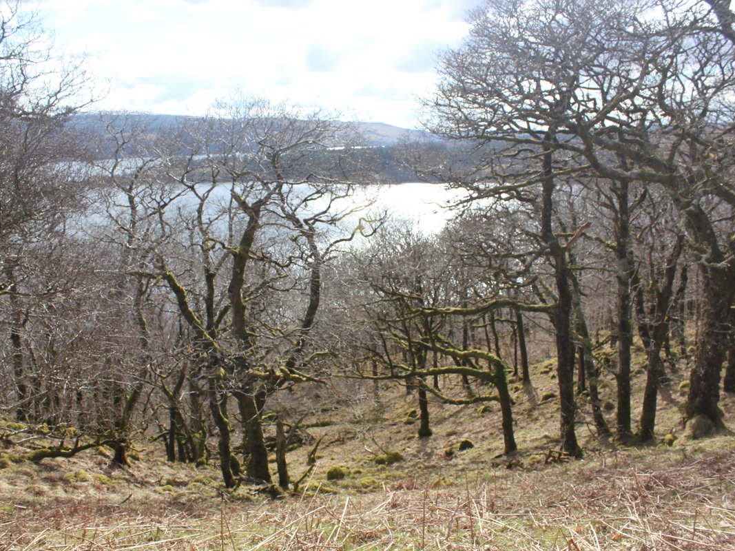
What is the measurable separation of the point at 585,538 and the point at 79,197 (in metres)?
11.3

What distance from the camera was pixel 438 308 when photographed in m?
11.5

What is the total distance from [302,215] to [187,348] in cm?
443

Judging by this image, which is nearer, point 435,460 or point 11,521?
point 11,521

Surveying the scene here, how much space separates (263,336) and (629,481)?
275 inches

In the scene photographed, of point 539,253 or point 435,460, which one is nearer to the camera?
point 539,253

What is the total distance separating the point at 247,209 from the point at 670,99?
6.92 meters

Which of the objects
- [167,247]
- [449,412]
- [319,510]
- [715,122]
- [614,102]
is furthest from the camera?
[449,412]

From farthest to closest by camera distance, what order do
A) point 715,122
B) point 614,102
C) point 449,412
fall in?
point 449,412 → point 715,122 → point 614,102

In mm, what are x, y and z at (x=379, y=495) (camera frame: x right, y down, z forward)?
(128, 2295, 6335)

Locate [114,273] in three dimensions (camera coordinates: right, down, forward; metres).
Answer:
(-4.25, -0.04, 10.10)

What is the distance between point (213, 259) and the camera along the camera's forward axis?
50.6 feet

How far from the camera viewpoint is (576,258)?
16.3 metres

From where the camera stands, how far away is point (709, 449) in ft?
25.3

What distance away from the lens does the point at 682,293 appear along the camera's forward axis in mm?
15698

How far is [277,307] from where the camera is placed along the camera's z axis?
45.9ft

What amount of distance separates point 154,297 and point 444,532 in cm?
1631

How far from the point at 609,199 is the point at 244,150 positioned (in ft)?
23.0

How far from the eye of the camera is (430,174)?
10.7 metres

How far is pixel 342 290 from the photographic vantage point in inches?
596

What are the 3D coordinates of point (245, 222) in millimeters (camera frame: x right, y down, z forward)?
(-2849, -1231, 14129)

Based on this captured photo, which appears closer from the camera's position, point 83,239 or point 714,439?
point 714,439

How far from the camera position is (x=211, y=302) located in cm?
1174
